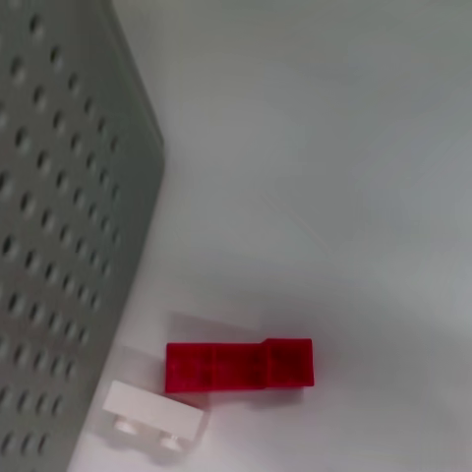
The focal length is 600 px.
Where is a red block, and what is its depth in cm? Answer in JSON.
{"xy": [239, 366], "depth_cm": 19.5}
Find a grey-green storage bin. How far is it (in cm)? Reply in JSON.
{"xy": [49, 246], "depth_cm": 14.3}
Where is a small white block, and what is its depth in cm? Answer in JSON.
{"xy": [154, 420], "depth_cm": 18.5}
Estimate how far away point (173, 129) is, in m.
0.23
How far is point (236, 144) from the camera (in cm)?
22.8
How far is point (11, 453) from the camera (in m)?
0.15
